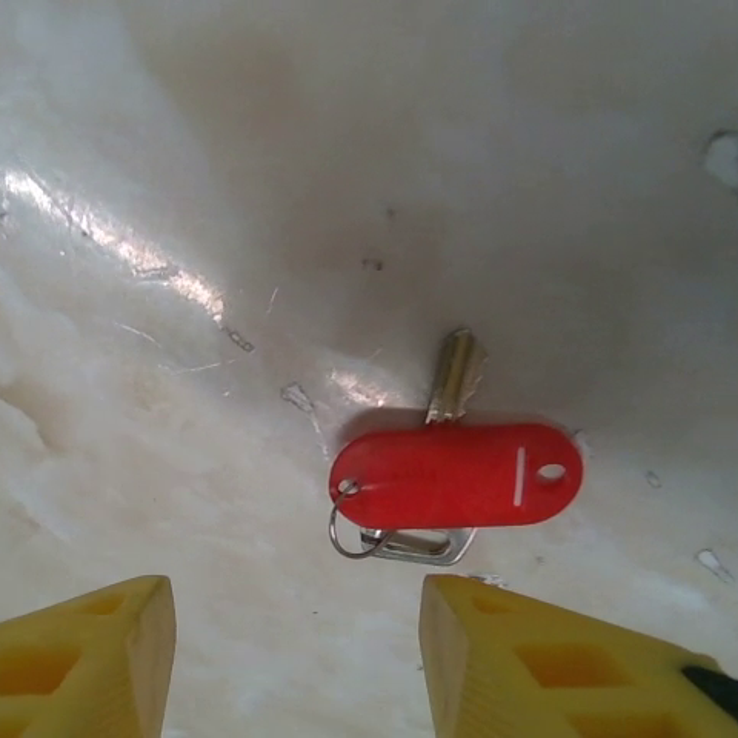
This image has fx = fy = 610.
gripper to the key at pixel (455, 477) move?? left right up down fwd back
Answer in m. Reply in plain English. Approximately 0.031m right, 0.004m up and 0.028m forward.
